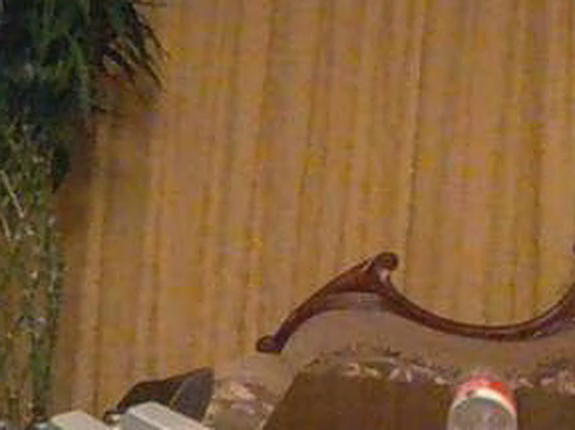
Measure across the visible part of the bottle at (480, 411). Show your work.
Physical size ≈ 6.2 cm
Edges: (448, 411), (516, 411)
Size in the image = 516 - 448 = 68 px
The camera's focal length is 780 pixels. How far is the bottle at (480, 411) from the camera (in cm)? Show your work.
Depth = focal length × physical size / size in the image = 780 × 6.2 / 68 = 71.1 cm
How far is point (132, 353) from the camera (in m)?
2.685
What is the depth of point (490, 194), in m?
2.665
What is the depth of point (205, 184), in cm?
269.4
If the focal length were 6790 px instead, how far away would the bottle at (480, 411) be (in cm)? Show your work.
Depth = focal length × physical size / size in the image = 6790 × 6.2 / 68 = 619.1 cm
